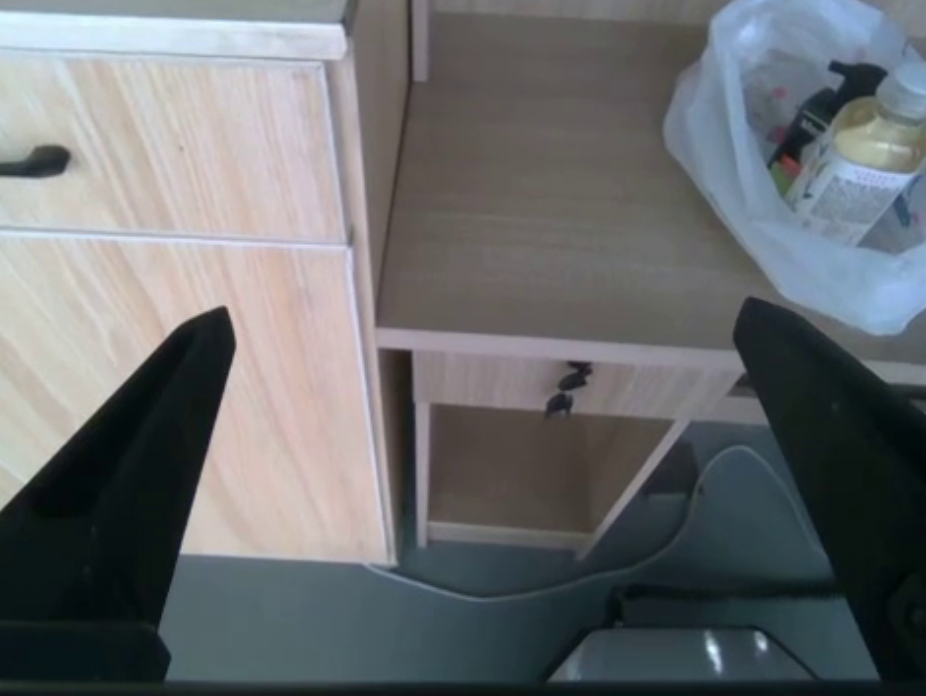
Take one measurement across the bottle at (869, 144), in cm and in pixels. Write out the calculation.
Actual size ~ 6.6 cm
Edges: (837, 116), (910, 180)
Size in pixels = sqrt((910 - 837)**2 + (180 - 116)**2) = 97 px
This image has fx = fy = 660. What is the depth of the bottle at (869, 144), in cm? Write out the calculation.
Distance from the camera = focal length * actual size / size in pixels = 660 * 6.6 / 97 = 44.9 cm
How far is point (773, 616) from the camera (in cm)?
107.3
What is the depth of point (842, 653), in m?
1.045
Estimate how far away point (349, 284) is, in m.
0.459
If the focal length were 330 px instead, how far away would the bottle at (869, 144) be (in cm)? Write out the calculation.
Distance from the camera = focal length * actual size / size in pixels = 330 * 6.6 / 97 = 22.5 cm
